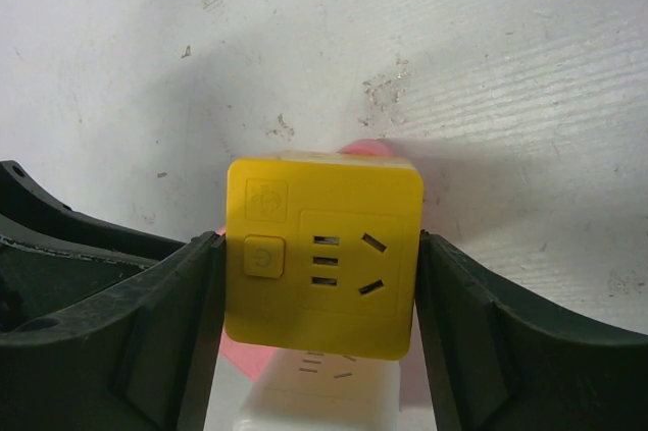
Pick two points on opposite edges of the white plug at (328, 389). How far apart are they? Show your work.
True size ~ 5.6 cm
Edge pixels: (252, 389), (398, 389)
Apparent size = 398 - 252 = 146 px
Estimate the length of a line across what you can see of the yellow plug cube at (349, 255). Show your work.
True size ~ 5.7 cm
Edge pixels: (227, 246), (417, 260)
Apparent size = sqrt((417 - 227)**2 + (260 - 246)**2) = 191 px
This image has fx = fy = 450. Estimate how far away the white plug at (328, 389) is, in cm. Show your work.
Depth = focal length * true size / apparent size = 450 * 5.6 / 146 = 17.3 cm
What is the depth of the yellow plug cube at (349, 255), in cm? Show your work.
Depth = focal length * true size / apparent size = 450 * 5.7 / 191 = 13.4 cm
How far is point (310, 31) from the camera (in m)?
0.234
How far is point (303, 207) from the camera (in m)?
0.131
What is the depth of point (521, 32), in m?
0.175
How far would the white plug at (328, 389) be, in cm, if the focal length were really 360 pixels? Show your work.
Depth = focal length * true size / apparent size = 360 * 5.6 / 146 = 13.8 cm
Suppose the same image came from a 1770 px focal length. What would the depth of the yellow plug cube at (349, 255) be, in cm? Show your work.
Depth = focal length * true size / apparent size = 1770 * 5.7 / 191 = 52.8 cm
